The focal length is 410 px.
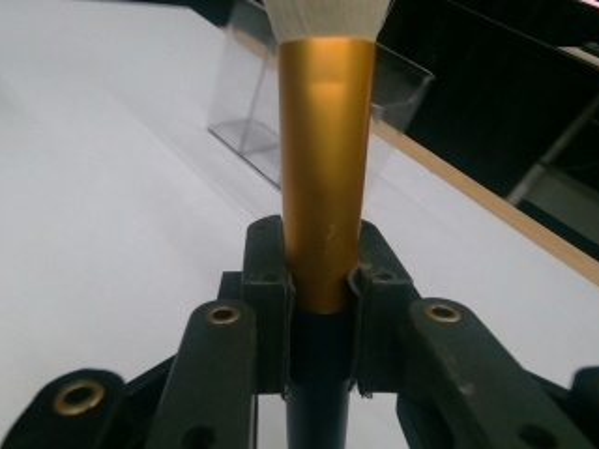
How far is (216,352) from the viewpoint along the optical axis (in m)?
0.060

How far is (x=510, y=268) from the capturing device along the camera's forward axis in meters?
0.314

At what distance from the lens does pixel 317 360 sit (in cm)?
8.4

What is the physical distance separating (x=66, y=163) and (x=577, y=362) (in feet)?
1.093

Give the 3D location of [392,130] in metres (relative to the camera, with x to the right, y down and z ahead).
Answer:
(0.057, -0.059, 0.258)

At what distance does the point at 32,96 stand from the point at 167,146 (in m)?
0.100

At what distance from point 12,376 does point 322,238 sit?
13.5 centimetres

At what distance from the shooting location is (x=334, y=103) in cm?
7.1

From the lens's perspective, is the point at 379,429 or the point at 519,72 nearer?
the point at 379,429

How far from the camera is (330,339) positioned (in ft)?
0.272

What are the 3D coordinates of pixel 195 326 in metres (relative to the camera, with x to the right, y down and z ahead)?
(-0.017, 0.017, 0.066)

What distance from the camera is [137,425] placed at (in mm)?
59

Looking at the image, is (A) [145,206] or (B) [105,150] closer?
(A) [145,206]

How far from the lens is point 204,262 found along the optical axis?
214 mm

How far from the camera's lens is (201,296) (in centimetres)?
19.7

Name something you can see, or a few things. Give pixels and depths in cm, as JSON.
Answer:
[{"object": "brush", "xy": [326, 148], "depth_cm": 7.3}]

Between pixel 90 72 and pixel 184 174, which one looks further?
pixel 90 72

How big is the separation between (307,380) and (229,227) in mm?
165
